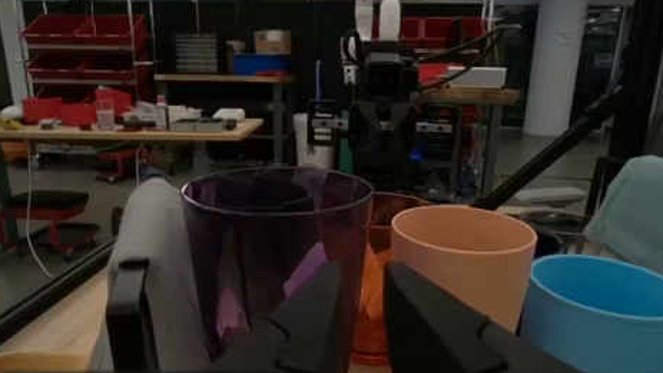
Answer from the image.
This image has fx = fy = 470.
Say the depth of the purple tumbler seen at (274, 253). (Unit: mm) 180 millimeters
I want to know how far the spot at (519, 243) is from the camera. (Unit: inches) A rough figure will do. 10 inches
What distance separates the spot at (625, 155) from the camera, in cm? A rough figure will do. 69 centimeters
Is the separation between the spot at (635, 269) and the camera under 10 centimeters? No
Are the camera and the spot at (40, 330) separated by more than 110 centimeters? No
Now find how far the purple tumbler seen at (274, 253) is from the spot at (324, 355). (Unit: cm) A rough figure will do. 12 centimeters
